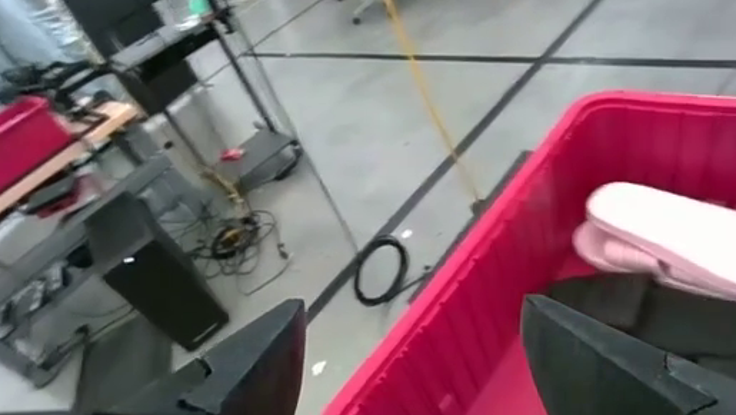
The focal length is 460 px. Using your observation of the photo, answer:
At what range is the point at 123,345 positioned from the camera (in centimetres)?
216.8

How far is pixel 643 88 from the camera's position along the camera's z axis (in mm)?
2348

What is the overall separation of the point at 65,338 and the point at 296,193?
1.434 metres

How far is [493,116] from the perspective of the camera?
8.624ft

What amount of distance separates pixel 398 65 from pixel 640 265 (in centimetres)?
320.3

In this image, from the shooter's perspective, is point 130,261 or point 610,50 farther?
point 610,50

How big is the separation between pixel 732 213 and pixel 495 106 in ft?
7.432

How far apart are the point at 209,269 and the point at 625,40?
2714mm

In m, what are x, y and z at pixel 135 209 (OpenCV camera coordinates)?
(-1.018, 0.011, 2.016)

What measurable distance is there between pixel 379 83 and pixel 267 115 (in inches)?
34.65

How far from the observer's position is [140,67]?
2.408 metres

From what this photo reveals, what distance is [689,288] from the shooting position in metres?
0.558

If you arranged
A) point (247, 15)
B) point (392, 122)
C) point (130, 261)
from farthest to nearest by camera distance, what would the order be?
point (247, 15), point (392, 122), point (130, 261)

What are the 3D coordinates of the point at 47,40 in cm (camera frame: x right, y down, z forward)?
(-212.6, -110.3, 310.3)

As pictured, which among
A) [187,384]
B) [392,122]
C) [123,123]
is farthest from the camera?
[392,122]

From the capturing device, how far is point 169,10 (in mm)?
2388

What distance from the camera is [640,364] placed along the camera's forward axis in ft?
0.225

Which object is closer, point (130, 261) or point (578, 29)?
point (130, 261)

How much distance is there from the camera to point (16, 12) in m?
3.050

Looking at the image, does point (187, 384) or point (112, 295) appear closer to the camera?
point (187, 384)

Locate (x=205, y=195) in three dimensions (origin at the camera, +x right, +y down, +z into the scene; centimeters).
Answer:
(-98.5, -7.1, 280.3)

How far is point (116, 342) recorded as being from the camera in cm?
220.4

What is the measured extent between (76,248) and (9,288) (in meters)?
0.320
